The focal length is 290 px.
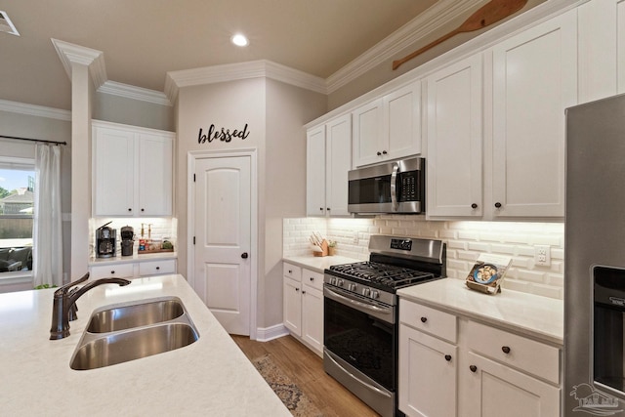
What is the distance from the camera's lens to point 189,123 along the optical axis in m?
3.41

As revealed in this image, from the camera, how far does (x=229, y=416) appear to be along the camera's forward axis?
0.73 metres

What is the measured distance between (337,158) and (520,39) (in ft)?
5.39

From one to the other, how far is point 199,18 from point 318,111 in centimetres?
162

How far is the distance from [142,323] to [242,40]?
2.52 metres

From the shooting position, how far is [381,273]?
2207 mm

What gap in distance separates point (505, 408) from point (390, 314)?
28.0 inches

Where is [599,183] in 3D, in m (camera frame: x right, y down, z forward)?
(0.89, -0.08, 0.90)

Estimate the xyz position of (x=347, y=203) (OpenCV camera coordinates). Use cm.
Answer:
(33, -5, 278)

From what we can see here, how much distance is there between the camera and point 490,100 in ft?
5.58

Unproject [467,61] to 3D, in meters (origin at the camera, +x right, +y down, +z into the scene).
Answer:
(0.97, -0.92, 1.83)

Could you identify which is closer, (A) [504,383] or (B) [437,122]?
(A) [504,383]

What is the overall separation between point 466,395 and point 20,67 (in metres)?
4.93

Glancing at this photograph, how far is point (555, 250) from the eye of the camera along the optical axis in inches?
66.1

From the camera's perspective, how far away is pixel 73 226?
2922 millimetres

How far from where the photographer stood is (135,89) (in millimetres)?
3750

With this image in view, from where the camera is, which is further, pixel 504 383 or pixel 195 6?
pixel 195 6

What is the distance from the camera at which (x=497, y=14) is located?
2.02m

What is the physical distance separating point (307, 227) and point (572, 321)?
2685 mm

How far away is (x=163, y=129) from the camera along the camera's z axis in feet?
13.2

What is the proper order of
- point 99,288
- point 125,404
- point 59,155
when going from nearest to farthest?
point 125,404, point 99,288, point 59,155

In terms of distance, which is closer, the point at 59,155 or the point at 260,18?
the point at 260,18

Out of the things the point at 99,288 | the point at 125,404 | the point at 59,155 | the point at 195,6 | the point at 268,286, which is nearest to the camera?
the point at 125,404
